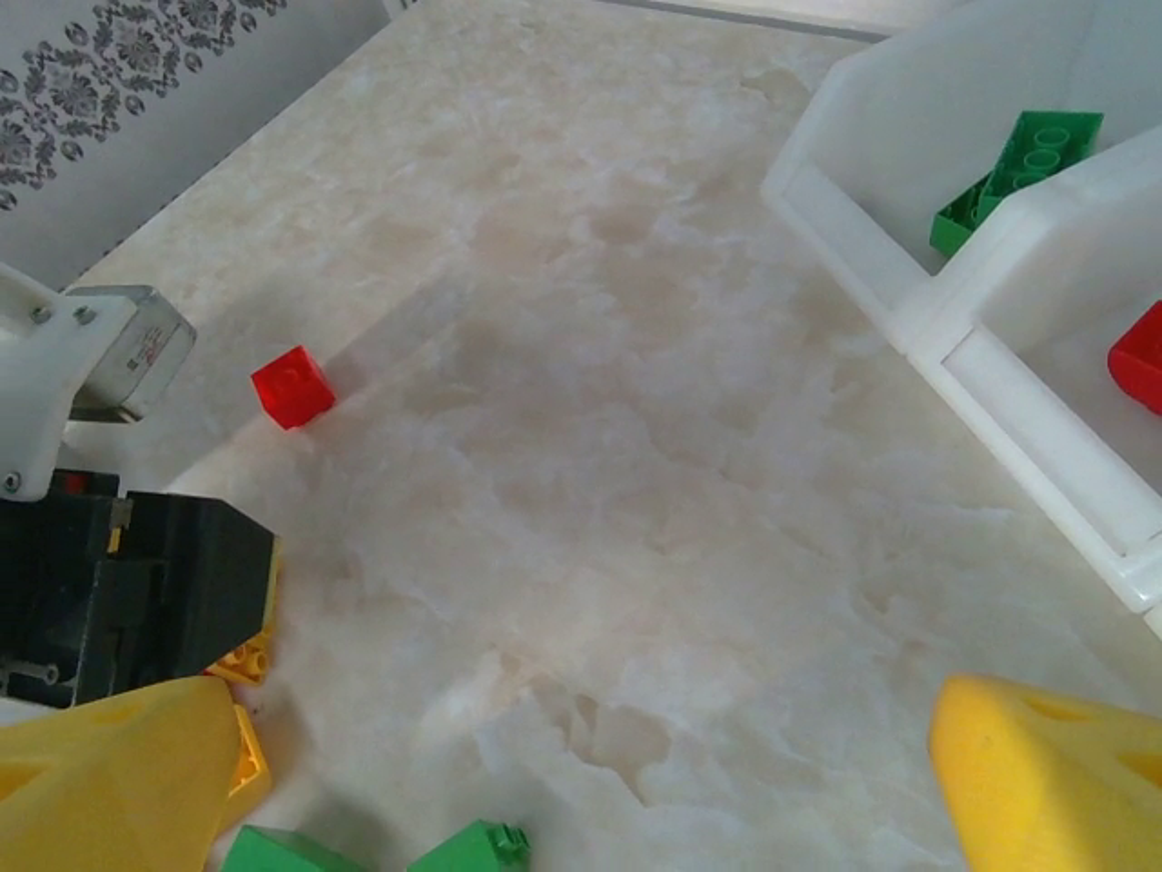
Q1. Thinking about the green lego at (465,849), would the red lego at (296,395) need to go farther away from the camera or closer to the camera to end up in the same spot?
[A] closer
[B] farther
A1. A

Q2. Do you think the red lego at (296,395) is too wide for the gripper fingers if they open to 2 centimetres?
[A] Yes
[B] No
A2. A

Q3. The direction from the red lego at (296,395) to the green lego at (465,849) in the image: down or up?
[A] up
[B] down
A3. B

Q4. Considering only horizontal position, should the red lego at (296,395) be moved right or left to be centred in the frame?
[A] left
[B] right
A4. B

